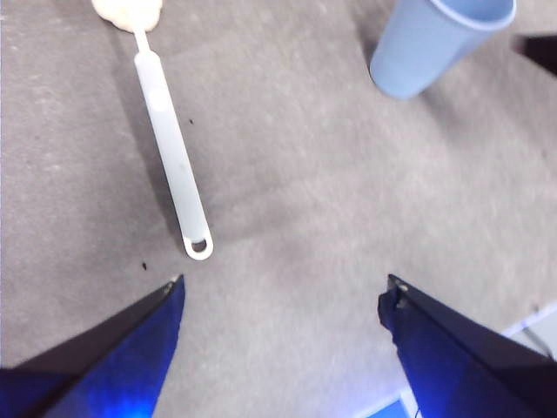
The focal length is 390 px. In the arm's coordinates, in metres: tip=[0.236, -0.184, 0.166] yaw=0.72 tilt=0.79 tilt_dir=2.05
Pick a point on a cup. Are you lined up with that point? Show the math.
Cup: pixel (428, 34)
Where the gripper would land if it went straight down: (233, 336)
Gap right in the picture ≈ 0.122 m
Gap up in the picture ≈ 0.206 m
Picture right, in the arm's axes = (cos(yaw), sin(yaw)) = (cos(0.72), sin(0.72)) = (0.752, 0.659)
Picture up, in the arm's axes = (-sin(yaw), cos(yaw)) = (-0.659, 0.752)
Move = gap right · picture right + gap up · picture up = 0.122 · (0.752, 0.659) + 0.206 · (-0.659, 0.752) = (-0.044, 0.235) m
Target = tip + move = (0.236, -0.184) + (-0.044, 0.235) = (0.192, 0.051) m
Distance to move = √((-0.044)² + 0.235²) = 0.239 m
Lined up (within 0.02 m)? 0.239 ≥ 0.02, so no
